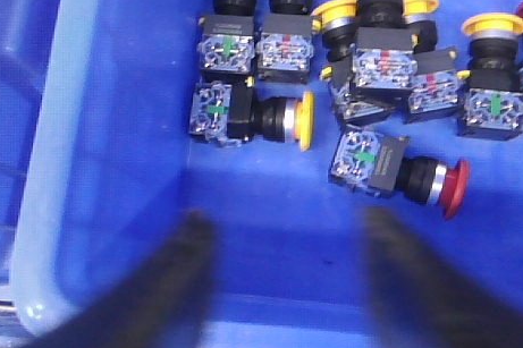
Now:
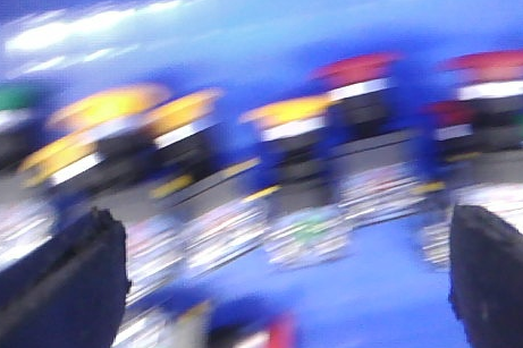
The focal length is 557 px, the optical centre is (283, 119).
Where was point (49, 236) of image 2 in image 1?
[308, 64]
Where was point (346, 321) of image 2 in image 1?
[500, 194]
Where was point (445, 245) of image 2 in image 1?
out of view
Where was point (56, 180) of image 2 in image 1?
[325, 26]
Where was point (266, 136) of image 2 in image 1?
[476, 35]
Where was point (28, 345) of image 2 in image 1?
on the gripper
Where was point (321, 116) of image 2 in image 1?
[521, 31]
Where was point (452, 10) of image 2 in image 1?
out of view
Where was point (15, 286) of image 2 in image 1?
on the gripper
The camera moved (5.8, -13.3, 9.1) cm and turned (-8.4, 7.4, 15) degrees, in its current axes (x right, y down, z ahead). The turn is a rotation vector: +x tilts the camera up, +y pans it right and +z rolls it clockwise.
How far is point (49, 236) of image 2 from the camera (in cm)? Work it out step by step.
Match in image 1: (308, 64)
Lens distortion: small
With the camera's turn undone = (308, 64) rotated by (8.4, -7.4, -15) degrees = (210, -15)
Disparity in y = -15 - 236 = -251 px
Pixels from centre = -15 - 119 = -134 px
Depth = (focal length * move down - pixels from centre * move ahead) / disparity = (557 * (-13.3) - (-134) * 9.1) / (-251) = (-7408.1 - (-1219.4)) / (-251) = -6188.7 / (-251) = 24.7 cm
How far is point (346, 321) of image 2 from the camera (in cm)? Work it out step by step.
Match in image 1: (500, 194)
Lens distortion: small
With the camera's turn undone = (500, 194) rotated by (8.4, -7.4, -15) degrees = (422, 64)
Disparity in y = 64 - 321 = -257 px
Pixels from centre = 64 - 119 = -55 px
Depth = (focal length * move down - pixels from centre * move ahead) / disparity = (557 * (-13.3) - (-55) * 9.1) / (-257) = (-7408.1 - (-500.5)) / (-257) = -6907.6 / (-257) = 26.9 cm
